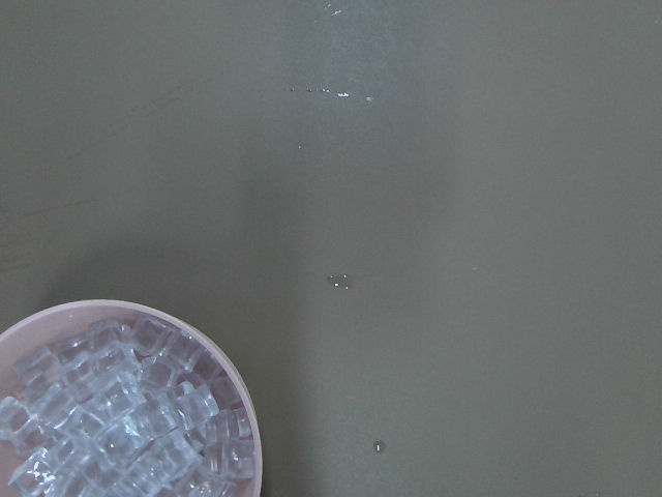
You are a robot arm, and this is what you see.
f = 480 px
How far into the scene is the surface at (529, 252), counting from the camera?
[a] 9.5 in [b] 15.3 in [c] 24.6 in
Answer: [b]
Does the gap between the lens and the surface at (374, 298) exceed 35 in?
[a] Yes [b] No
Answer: [b]
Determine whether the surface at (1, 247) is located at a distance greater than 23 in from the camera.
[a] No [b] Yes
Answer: [a]
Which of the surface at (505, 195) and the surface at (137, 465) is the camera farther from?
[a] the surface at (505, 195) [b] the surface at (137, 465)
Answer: [a]
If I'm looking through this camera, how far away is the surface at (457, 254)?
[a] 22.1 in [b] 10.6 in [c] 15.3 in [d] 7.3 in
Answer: [c]
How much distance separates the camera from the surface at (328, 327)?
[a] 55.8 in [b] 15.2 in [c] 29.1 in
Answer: [b]
